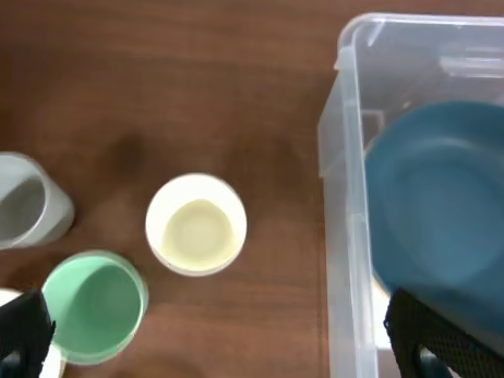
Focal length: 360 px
> Which edge of the photo, left or right, is the blue bowl at [469, 165] farther from?
left
> Reading the camera's view from left to right, is the gripper reached before the green cup at [94, 290]?
no
